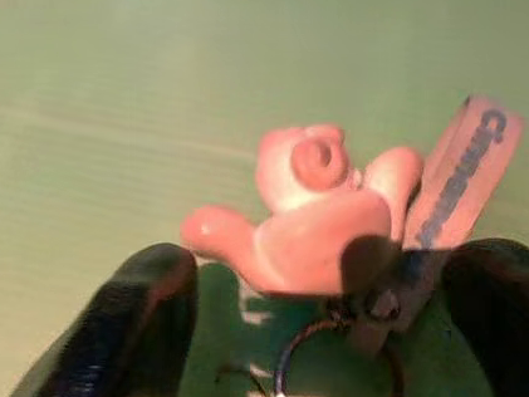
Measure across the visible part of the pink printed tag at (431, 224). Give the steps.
Physical size ≈ 6.0 cm
Endpoints: (361, 349), (499, 106)
Apparent size = √((499 − 361)² + (349 − 106)²) = 279 px
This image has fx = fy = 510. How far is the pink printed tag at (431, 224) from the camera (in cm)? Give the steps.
Depth = focal length × physical size / apparent size = 510 × 6.0 / 279 = 11.0 cm
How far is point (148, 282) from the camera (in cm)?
8.0
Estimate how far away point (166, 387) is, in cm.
8.1
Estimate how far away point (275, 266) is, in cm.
9.5
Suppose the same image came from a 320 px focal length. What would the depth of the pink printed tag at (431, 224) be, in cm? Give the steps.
Depth = focal length × physical size / apparent size = 320 × 6.0 / 279 = 6.9 cm
